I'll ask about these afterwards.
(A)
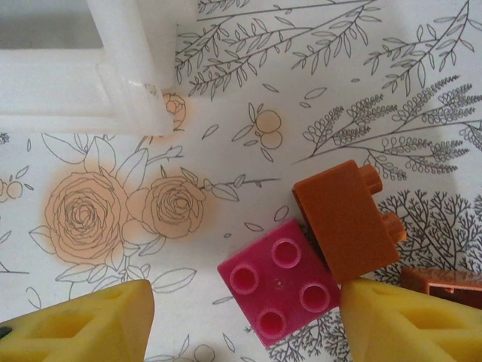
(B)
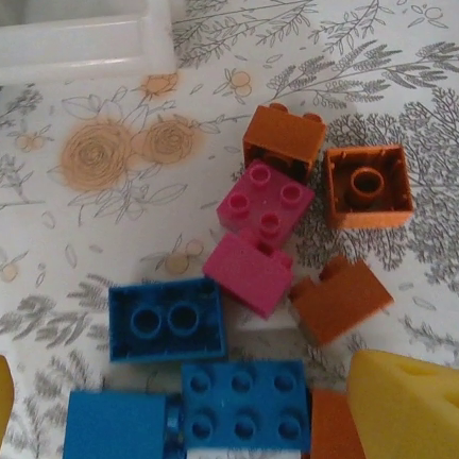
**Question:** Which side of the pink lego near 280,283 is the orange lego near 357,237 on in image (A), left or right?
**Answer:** Right.

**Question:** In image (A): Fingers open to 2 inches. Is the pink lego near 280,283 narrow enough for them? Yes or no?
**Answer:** Yes.

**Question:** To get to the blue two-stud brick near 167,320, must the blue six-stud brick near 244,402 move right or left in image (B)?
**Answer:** Left.

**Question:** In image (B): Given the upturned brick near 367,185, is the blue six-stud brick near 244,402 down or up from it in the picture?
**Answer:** Down.

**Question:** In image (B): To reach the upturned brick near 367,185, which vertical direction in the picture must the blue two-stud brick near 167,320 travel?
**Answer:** Up.

